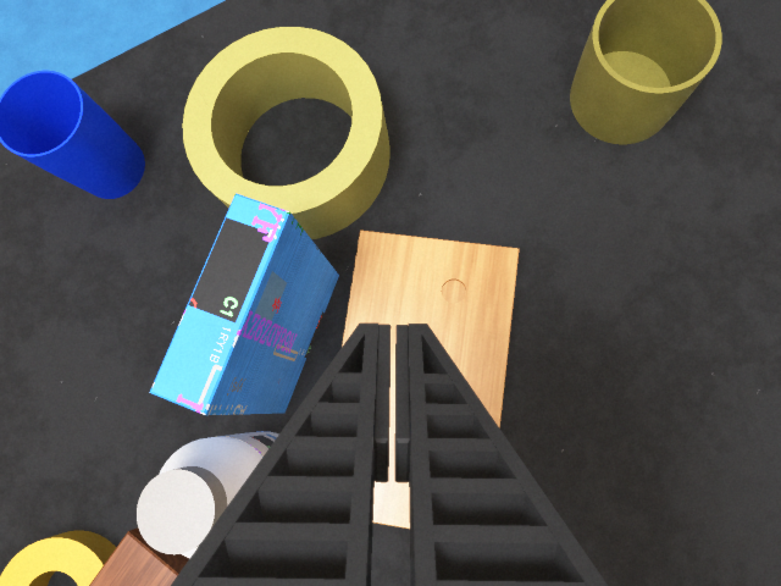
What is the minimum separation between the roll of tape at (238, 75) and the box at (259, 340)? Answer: 1.3 cm
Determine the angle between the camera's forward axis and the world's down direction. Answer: 12°
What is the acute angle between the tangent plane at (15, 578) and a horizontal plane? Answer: 0°
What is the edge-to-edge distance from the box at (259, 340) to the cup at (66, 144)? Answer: 11.3 cm
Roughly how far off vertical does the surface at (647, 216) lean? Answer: 90°
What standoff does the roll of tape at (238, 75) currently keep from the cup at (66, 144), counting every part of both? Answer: 4.2 cm
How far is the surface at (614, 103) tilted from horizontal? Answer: 90°
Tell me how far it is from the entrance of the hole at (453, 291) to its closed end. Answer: 0.3 cm
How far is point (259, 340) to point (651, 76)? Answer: 27.0 cm
